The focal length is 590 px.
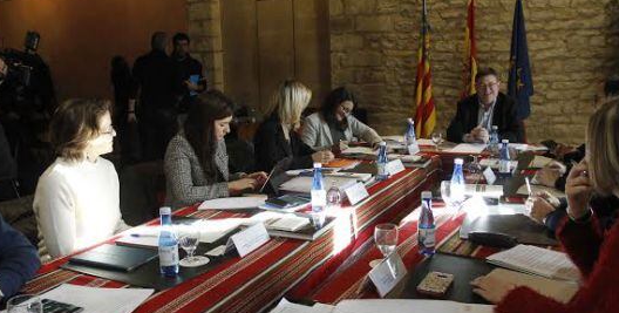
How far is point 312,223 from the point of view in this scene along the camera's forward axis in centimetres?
234

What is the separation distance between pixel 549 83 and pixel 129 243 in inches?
218

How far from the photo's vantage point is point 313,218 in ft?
7.67

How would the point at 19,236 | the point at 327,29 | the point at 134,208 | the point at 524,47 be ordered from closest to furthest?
1. the point at 19,236
2. the point at 134,208
3. the point at 524,47
4. the point at 327,29

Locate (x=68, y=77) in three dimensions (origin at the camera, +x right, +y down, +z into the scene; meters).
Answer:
(-4.06, -1.32, 9.88)

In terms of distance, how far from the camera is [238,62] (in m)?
8.03

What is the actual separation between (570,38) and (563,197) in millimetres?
4175

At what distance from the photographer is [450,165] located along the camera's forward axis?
4.11 metres

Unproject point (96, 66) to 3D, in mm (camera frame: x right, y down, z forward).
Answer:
(-3422, -1450, 9429)

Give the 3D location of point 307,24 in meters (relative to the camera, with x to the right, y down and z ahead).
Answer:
(-0.02, -1.68, 7.50)

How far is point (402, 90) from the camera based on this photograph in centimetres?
713

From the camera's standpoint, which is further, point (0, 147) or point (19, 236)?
point (0, 147)

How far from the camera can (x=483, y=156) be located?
407 cm

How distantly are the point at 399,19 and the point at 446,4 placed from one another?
0.56m

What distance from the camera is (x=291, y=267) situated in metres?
2.04

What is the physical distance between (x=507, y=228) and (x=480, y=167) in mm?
1237

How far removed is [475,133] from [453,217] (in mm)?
2388

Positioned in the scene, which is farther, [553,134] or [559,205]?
[553,134]

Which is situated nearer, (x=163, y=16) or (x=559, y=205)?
(x=559, y=205)

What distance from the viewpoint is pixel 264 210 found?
2638 mm

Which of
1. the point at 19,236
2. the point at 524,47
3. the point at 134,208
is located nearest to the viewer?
the point at 19,236

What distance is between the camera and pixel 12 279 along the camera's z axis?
171 cm

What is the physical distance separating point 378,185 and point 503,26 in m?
4.15
